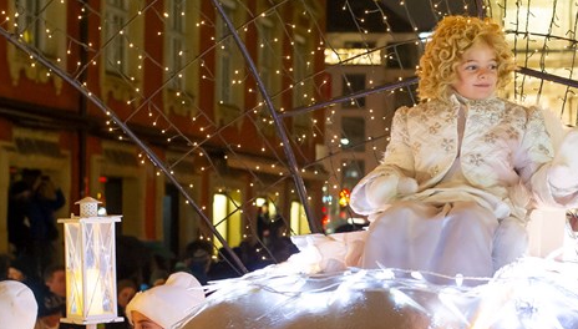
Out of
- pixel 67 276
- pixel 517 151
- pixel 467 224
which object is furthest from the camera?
pixel 67 276

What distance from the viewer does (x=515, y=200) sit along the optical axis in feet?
13.6

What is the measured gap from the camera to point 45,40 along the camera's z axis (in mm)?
15859

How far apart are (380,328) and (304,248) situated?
4.62 ft

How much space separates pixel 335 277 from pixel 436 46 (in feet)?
6.20

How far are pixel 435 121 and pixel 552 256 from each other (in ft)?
2.44

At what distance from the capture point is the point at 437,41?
14.9 feet

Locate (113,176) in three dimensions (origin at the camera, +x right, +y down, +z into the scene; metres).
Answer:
(-2.48, 0.18, 17.54)

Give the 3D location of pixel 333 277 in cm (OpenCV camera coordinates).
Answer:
(10, 27, 286)

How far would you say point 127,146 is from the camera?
17832 millimetres

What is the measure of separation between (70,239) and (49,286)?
2822 mm

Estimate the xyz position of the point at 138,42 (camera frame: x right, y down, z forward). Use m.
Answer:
(-2.08, -1.69, 17.31)

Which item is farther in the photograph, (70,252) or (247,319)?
(70,252)

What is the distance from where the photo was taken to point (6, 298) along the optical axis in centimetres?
389

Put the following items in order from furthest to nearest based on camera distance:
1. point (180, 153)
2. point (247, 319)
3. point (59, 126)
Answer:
1. point (180, 153)
2. point (59, 126)
3. point (247, 319)

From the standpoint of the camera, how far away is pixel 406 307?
8.20 ft

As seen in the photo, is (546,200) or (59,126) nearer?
(546,200)

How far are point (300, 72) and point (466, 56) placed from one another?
12508 mm

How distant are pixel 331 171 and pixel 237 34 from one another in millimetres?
1663

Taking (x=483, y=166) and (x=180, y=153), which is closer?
(x=483, y=166)

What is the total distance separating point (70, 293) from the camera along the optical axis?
19.9 ft

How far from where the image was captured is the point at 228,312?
2586mm

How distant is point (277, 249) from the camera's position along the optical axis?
11.8 metres
